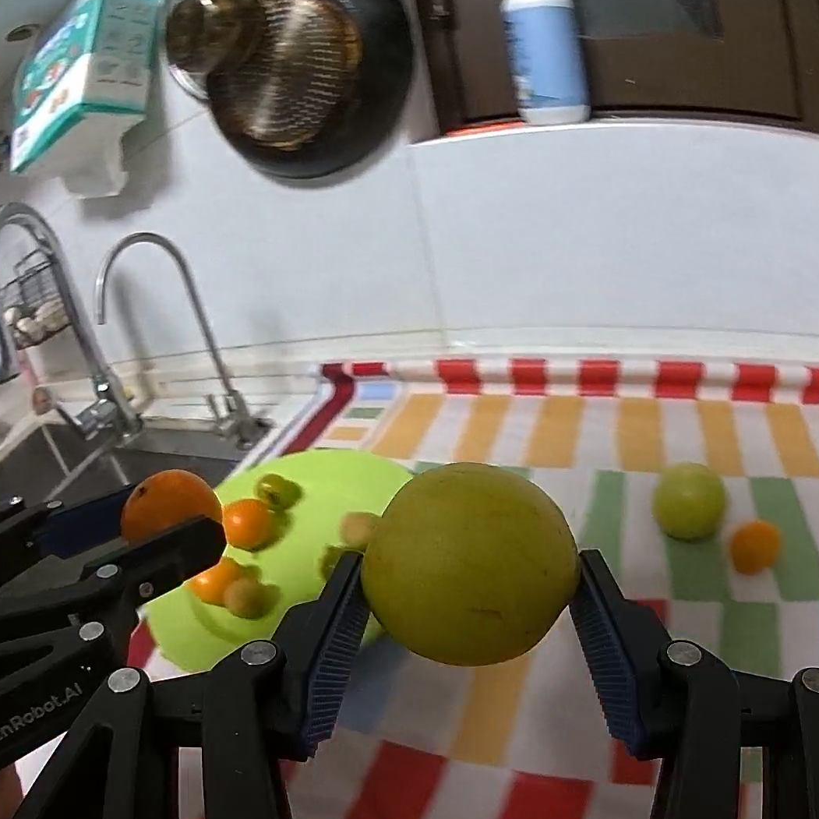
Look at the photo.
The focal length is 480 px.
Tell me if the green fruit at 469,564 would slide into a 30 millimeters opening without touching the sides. No.
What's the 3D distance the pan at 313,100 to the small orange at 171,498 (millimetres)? 353 millimeters.
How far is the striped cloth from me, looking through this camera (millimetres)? 183 millimeters.
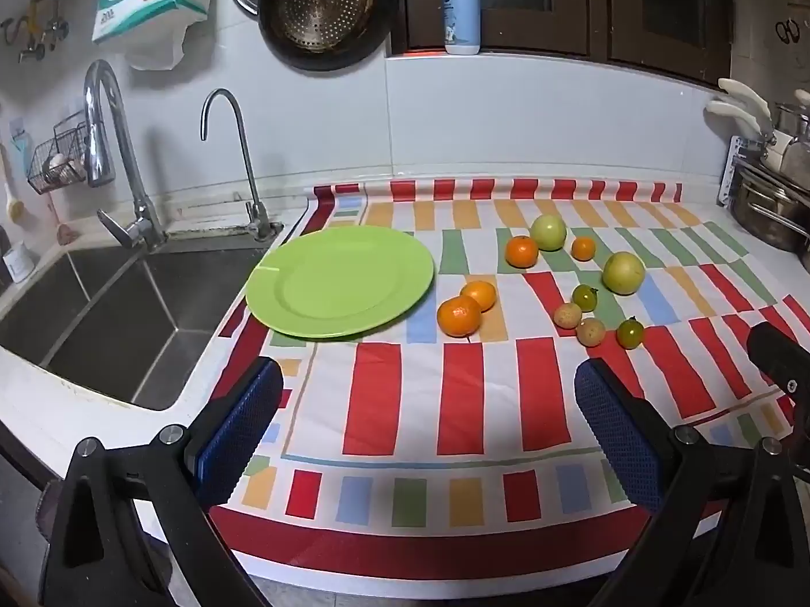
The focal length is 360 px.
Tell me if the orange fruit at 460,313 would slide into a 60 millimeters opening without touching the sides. Yes.
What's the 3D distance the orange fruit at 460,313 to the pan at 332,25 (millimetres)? 447 millimeters.
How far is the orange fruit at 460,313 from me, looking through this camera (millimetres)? 318 millimeters.
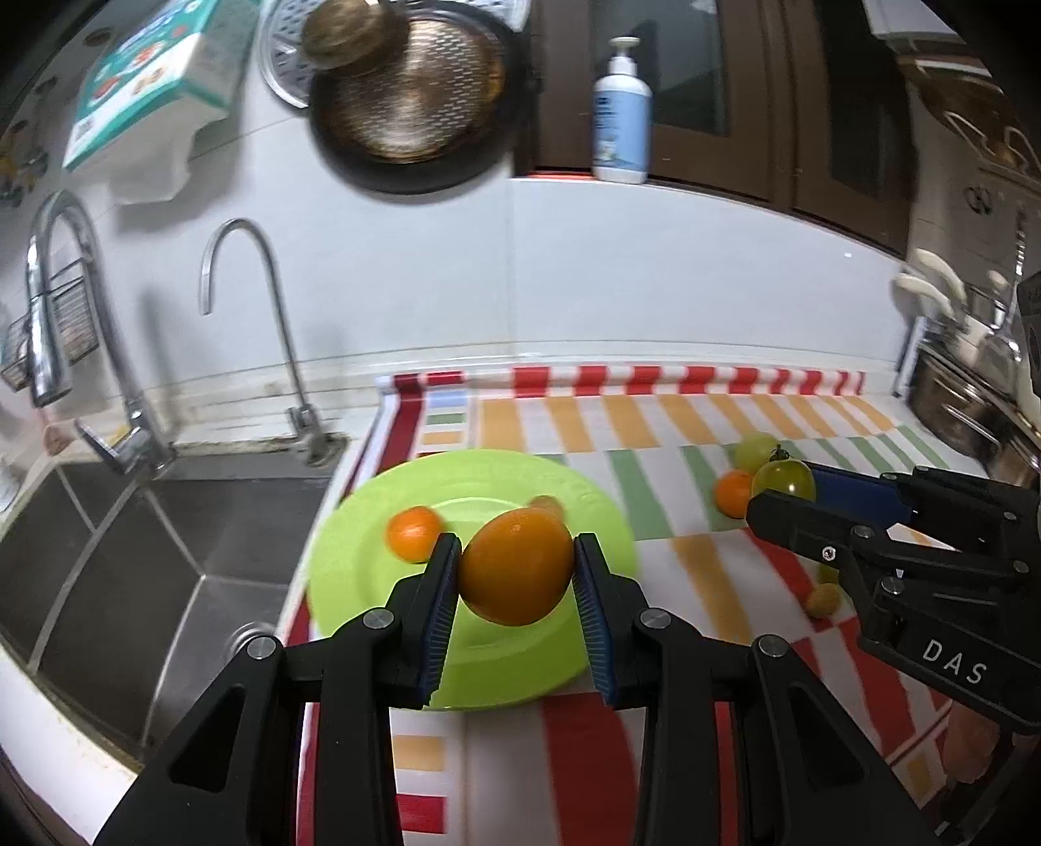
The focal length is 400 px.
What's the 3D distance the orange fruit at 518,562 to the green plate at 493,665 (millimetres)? 126 millimeters.
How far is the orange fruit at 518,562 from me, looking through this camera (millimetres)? 105 millimeters.
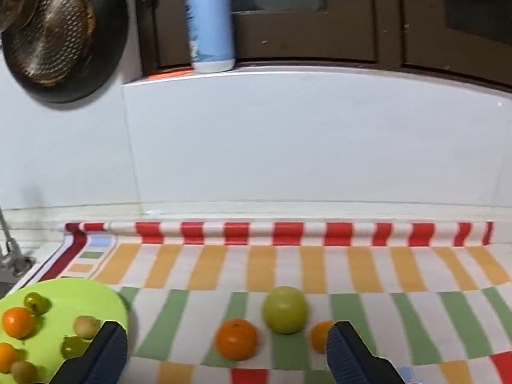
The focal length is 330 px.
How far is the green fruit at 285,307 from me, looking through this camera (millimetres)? 318 millimeters.
